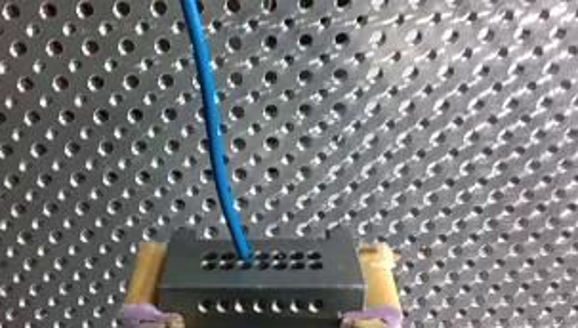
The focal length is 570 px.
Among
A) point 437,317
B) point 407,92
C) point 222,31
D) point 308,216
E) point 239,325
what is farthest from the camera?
point 437,317

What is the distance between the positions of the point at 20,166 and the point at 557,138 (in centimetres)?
32.5

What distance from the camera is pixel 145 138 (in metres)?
0.340

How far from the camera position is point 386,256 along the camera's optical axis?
13.1 cm

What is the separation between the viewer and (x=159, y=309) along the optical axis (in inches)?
4.52

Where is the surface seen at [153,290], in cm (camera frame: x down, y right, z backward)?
(2.6, -2.8, -11.7)

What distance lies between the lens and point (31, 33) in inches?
12.33

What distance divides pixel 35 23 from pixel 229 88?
11.2 centimetres

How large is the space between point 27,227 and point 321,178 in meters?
0.189

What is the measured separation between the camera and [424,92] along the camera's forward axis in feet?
1.119

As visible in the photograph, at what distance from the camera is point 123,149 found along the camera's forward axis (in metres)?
0.341

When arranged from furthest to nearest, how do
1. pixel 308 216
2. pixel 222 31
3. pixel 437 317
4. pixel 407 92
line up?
pixel 437 317
pixel 308 216
pixel 407 92
pixel 222 31

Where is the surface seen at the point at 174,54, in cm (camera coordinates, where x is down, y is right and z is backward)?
(-6.2, -6.4, -32.2)

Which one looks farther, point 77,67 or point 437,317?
point 437,317

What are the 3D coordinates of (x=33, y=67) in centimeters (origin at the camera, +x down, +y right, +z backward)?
(-5.4, -14.4, -31.9)

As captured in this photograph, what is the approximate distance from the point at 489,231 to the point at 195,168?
193 millimetres

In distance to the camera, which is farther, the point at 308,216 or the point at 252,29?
the point at 308,216

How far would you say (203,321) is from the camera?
0.116 meters

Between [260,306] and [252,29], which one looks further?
[252,29]

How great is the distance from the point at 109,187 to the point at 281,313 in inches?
10.26

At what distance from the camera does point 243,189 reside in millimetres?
357

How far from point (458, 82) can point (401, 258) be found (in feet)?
0.393

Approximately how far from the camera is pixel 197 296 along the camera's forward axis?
11.4 cm
